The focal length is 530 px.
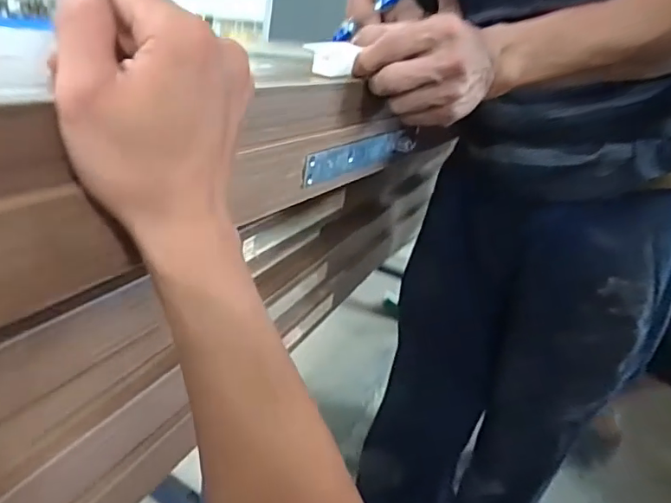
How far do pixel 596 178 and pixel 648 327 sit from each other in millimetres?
198

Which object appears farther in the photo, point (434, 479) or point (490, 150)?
point (434, 479)

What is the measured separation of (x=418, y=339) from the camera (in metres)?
0.82

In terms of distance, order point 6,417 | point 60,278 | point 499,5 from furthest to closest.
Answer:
point 499,5, point 6,417, point 60,278

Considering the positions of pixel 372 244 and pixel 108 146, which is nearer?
pixel 108 146

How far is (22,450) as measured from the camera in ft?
1.06

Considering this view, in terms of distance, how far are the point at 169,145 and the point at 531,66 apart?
389 millimetres

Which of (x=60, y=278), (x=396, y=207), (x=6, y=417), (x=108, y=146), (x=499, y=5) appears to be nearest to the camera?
(x=108, y=146)

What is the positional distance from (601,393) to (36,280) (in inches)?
27.82

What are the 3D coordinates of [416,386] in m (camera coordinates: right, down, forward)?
(0.119, 0.206, 0.838)

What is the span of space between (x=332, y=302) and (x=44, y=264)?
1.909 feet

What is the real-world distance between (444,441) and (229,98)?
74.4 centimetres

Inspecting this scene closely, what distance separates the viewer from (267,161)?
1.184ft

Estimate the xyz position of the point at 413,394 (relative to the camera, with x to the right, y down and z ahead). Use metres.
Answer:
(0.116, 0.220, 0.845)

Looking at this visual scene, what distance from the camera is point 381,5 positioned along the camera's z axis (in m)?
0.57

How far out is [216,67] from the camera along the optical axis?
8.65 inches

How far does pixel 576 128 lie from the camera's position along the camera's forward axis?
641mm

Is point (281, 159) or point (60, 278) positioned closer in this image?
point (60, 278)

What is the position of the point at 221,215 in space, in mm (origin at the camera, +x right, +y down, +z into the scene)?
(-54, -17, 242)

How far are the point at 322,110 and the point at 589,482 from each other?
1.24 meters

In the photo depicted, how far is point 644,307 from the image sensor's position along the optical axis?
0.66 meters

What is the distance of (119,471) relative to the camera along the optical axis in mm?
389

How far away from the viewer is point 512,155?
644mm
